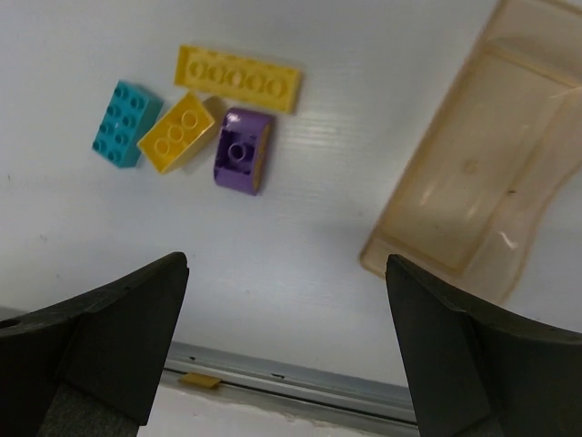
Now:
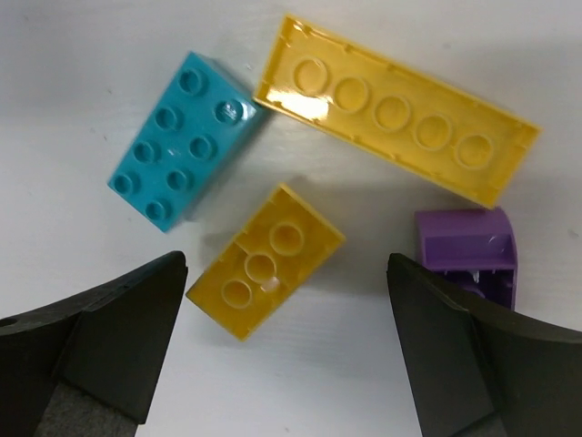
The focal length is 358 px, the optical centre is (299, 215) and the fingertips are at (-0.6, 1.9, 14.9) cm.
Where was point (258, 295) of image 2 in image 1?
[172, 148]
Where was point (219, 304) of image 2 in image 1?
[152, 152]
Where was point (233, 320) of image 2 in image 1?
[159, 162]
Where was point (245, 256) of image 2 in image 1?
[169, 127]
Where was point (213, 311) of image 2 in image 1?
[149, 157]
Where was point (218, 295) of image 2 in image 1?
[153, 147]
